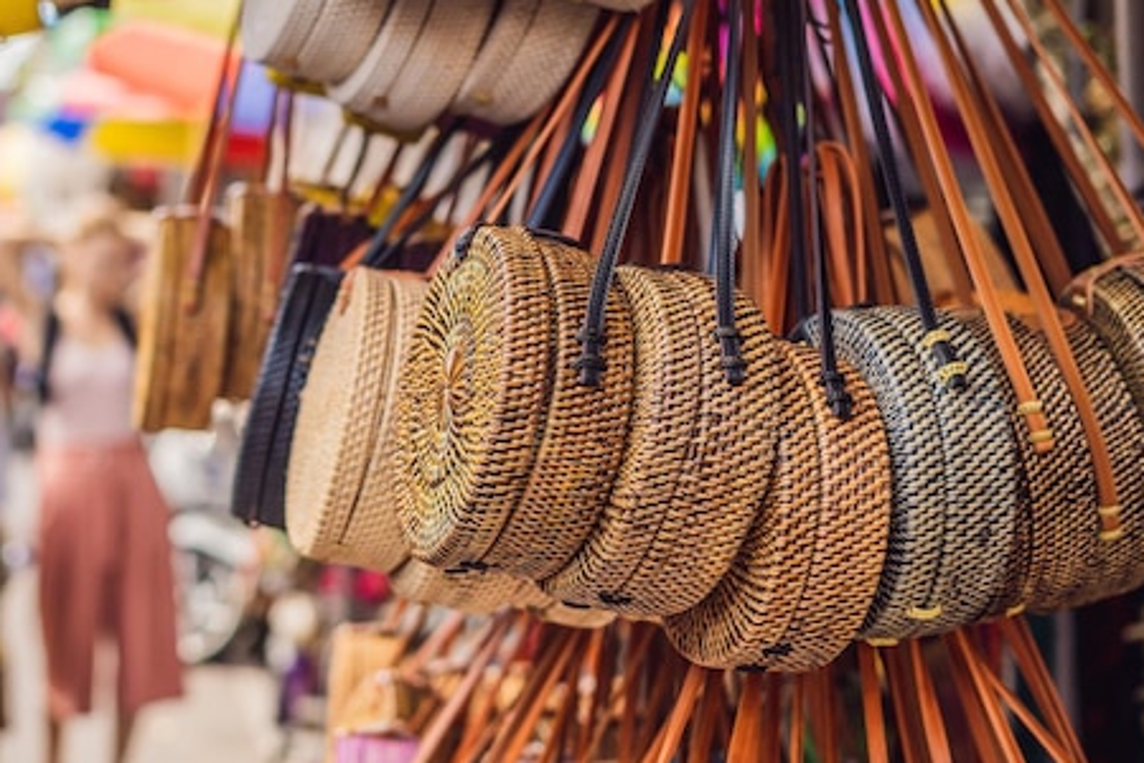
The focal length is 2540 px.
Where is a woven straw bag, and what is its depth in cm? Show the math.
Pixel: (507, 410)
Opposite edges: (494, 568), (527, 232)
Size in the image = √((527 - 494)² + (568 - 232)²) = 338 px
Physical size ≈ 19.0 cm
Depth = focal length × physical size / size in the image = 2540 × 19.0 / 338 = 142.8 cm
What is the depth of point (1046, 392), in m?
1.48
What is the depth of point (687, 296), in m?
1.45
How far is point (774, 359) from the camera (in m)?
1.44
